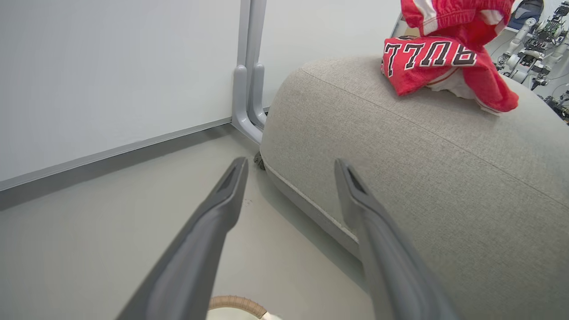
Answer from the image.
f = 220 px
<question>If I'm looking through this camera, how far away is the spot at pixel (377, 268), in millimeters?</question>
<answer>62</answer>
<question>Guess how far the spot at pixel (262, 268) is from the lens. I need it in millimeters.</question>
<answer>407</answer>
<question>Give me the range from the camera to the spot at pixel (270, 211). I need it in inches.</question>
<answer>20.3</answer>
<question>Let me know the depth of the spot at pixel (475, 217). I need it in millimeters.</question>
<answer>247</answer>
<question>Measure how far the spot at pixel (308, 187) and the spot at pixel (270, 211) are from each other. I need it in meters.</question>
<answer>0.152</answer>
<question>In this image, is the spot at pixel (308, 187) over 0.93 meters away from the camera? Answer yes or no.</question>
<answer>no</answer>
